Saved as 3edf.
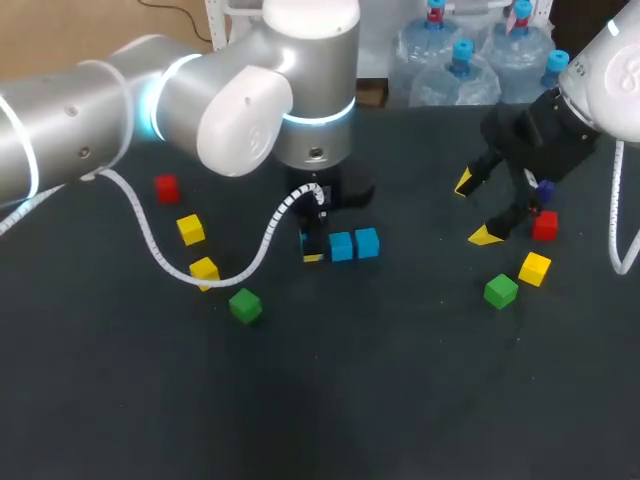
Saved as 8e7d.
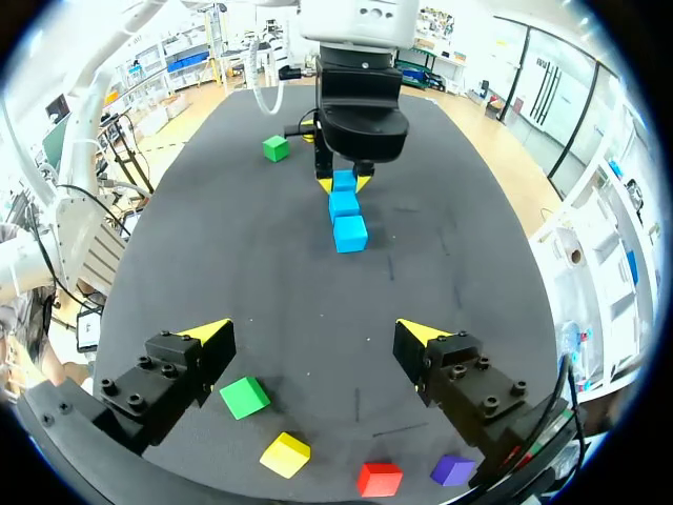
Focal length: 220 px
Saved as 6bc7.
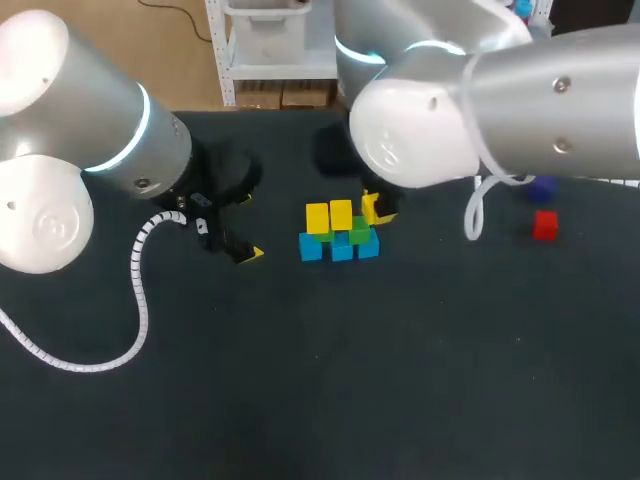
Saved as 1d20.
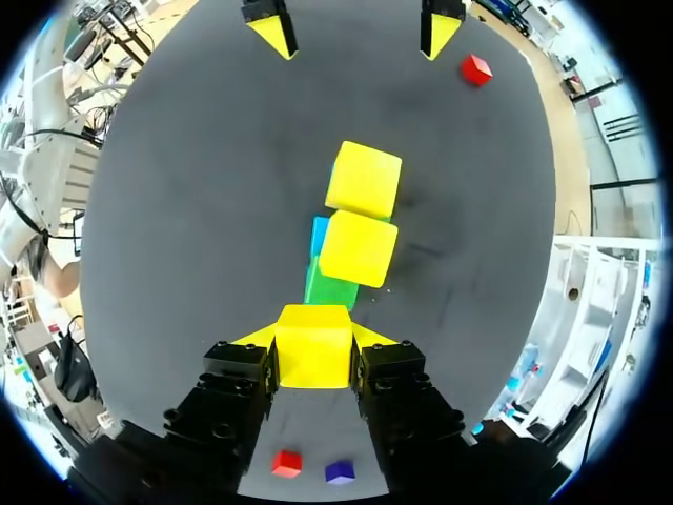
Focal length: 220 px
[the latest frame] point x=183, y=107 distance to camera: 17cm
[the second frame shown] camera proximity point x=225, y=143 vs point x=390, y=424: point x=390, y=424
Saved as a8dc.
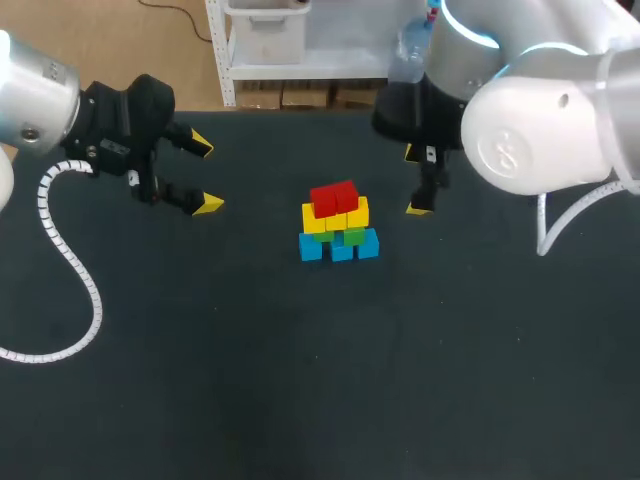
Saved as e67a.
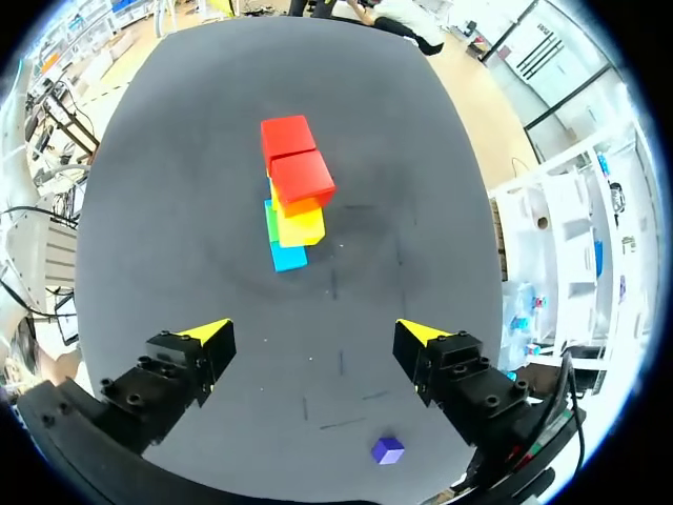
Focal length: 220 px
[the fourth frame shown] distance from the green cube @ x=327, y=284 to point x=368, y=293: 7cm
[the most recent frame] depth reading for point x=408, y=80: 33cm
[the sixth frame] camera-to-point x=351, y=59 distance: 31cm
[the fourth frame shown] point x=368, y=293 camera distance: 19cm
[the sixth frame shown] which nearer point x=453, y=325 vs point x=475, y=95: point x=453, y=325
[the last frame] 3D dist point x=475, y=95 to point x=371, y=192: 247cm
